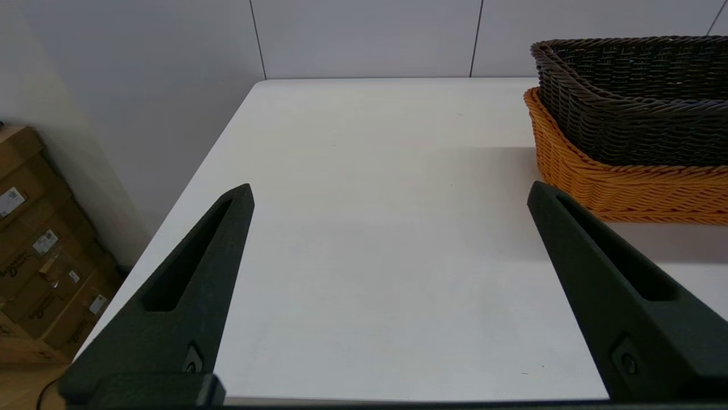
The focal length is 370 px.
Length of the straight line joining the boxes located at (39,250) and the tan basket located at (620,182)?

Somewhere around 1117 millimeters.

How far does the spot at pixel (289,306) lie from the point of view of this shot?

Somewhere near 325 millimeters.

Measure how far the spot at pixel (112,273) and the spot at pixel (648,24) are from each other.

Around 1399 millimeters.

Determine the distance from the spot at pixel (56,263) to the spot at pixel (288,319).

894 millimeters

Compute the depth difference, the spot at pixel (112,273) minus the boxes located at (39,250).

The spot at pixel (112,273) is 221 millimeters farther back.

